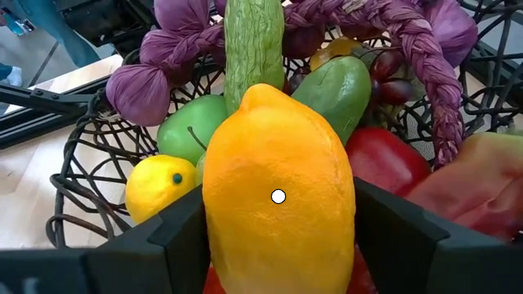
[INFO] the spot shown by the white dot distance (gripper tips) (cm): 3.3
